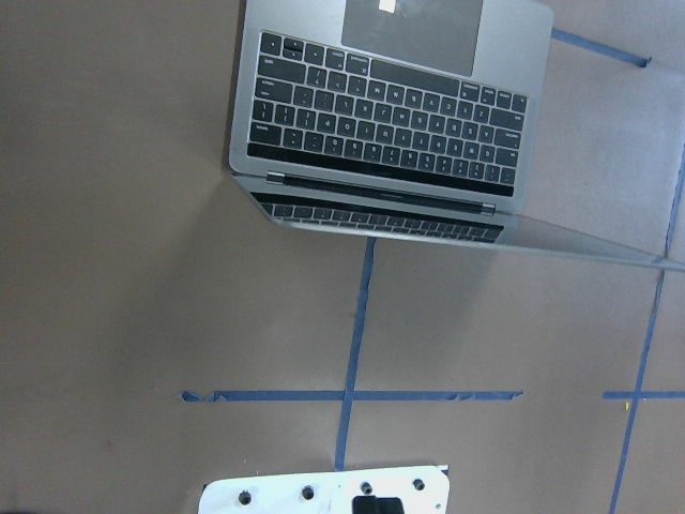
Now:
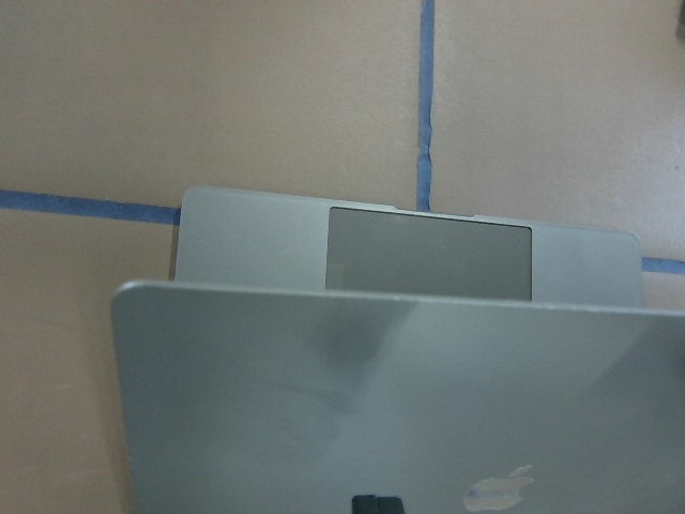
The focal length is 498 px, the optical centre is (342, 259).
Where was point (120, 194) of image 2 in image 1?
out of view
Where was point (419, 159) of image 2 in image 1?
out of view
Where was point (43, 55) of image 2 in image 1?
out of view
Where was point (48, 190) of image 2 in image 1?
out of view
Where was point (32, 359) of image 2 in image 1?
[151, 15]
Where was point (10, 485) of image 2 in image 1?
[139, 96]
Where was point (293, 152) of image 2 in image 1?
out of view
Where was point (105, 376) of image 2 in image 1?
[199, 36]
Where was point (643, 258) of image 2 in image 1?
[554, 26]
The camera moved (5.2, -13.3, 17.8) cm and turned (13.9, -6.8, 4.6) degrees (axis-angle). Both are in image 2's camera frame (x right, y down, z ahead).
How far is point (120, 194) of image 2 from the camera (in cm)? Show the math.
Same point in image 1: out of view, so can't triangulate
Depth by eye ≈ 28.2 cm
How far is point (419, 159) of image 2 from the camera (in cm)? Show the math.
Same point in image 1: out of view, so can't triangulate
Depth by eye ≈ 32.7 cm
